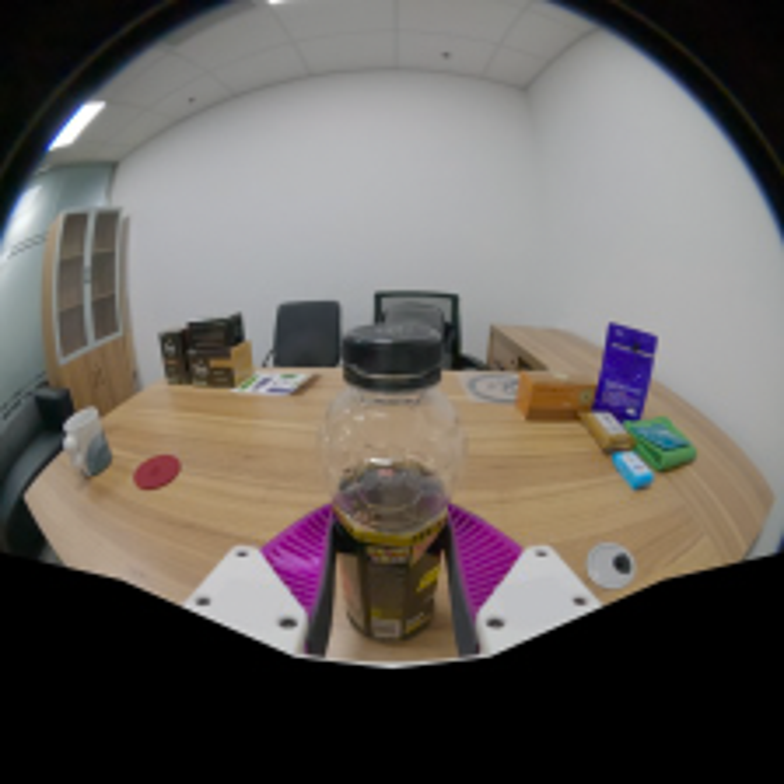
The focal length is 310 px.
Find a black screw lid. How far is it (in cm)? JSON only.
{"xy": [390, 355], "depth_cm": 9.4}
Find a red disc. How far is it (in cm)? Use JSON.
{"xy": [155, 467], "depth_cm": 35.5}
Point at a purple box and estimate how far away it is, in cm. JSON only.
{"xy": [628, 362], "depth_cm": 47.6}
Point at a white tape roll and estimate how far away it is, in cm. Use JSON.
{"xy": [614, 561], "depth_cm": 21.8}
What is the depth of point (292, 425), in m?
0.511
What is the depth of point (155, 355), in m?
1.930
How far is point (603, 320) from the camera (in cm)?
113.8
